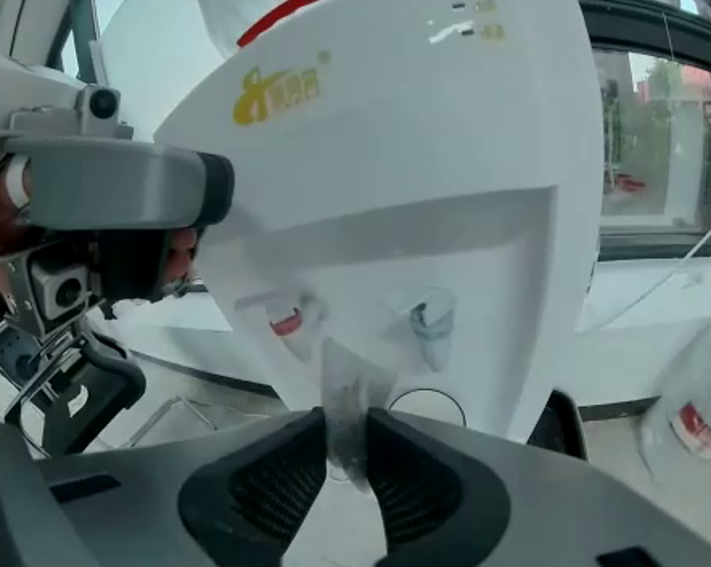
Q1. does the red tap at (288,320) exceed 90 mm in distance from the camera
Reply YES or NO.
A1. YES

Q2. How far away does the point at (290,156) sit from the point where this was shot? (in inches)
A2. 4.9 in from the camera.

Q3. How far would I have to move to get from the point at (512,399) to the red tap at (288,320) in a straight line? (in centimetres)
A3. Looks like 20.7 cm.

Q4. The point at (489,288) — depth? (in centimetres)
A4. It's roughly 14.5 cm from the lens.

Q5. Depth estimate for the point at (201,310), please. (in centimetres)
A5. About 101.0 cm from the camera.

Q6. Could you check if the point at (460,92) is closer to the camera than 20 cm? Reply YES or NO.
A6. YES

